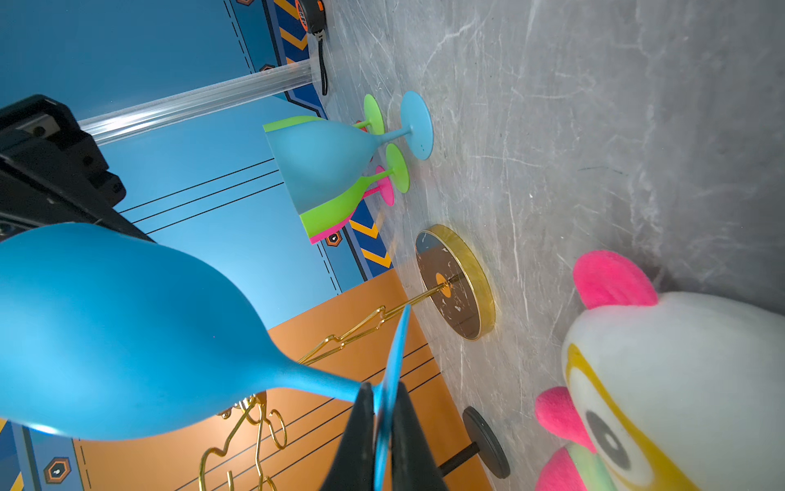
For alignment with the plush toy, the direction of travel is right.
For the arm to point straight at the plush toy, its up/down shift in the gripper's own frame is 7 millimeters down.
